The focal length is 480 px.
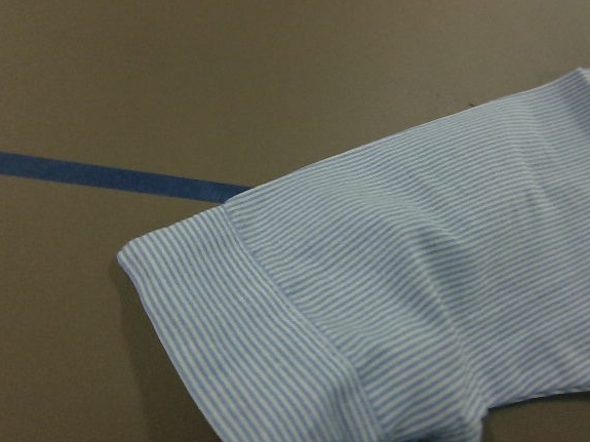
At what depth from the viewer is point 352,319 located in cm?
17.3

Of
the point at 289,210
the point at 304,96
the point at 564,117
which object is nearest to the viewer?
the point at 289,210

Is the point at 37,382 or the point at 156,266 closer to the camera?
the point at 37,382

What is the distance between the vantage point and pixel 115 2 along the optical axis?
0.752 ft

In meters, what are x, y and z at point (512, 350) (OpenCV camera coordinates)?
(0.089, 0.053, 0.193)

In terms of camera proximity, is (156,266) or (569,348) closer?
(156,266)

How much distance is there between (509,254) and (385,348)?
0.289 feet

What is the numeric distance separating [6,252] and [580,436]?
0.735 feet

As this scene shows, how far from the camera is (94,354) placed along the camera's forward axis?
0.513 ft

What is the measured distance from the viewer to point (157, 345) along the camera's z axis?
163 millimetres

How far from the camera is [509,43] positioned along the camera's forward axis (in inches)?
11.72

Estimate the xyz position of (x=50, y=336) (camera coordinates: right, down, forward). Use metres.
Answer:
(-0.079, 0.037, 0.156)

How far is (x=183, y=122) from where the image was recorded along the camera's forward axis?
0.207 m

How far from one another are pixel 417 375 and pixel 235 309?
2.63 inches

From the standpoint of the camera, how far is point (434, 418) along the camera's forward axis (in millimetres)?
161

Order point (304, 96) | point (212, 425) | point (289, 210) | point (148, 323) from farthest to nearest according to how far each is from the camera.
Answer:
point (304, 96) → point (289, 210) → point (148, 323) → point (212, 425)

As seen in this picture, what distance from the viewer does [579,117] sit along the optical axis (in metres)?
0.278

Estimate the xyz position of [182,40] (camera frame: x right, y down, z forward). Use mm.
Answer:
(-54, -86, 229)

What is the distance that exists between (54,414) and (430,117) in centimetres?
20.9

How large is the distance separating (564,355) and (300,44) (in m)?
0.192

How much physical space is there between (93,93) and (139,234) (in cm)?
6.9

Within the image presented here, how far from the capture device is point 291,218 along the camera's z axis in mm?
192

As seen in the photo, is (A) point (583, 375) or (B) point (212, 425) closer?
(B) point (212, 425)
